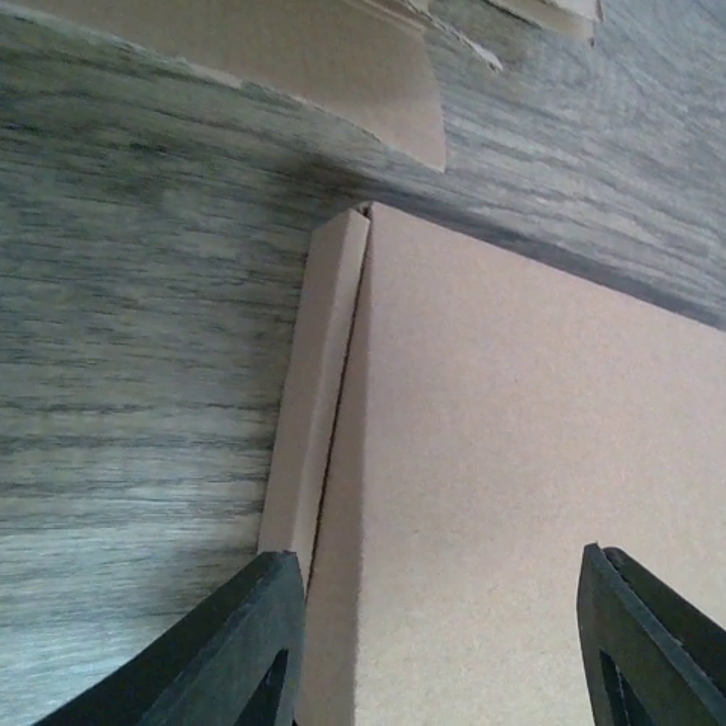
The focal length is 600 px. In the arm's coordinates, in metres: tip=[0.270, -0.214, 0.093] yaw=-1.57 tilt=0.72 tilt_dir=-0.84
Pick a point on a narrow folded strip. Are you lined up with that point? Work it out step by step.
Narrow folded strip: pixel (312, 409)
Going straight down, the gripper lands at: (326, 523)
Offset right in the picture: about 0.001 m
Offset up in the picture: about 0.025 m
Picture right, in the arm's axes = (cos(yaw), sin(yaw)) = (cos(-1.57), sin(-1.57)) = (0.001, -1.000)
Picture up, in the arm's axes = (-sin(yaw), cos(yaw)) = (1.000, 0.001)
Move = offset right * picture right + offset up * picture up = 0.001 * (0.001, -1.000) + 0.025 * (1.000, 0.001) = (0.025, -0.001) m
Goal = tip + move = (0.270, -0.214) + (0.025, -0.001) = (0.295, -0.215) m
Distance to move = sqrt(0.025^2 + (-0.001)^2) = 0.025 m
Lined up (within 0.02 m)? 0.025 >= 0.02, so no
